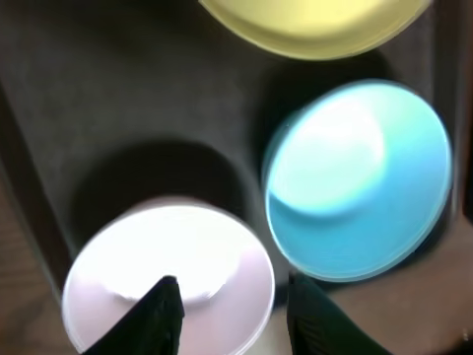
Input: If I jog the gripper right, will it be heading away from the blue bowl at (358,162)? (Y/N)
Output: N
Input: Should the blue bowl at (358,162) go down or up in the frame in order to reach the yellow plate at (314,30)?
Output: up
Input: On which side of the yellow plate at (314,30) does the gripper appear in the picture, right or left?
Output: left
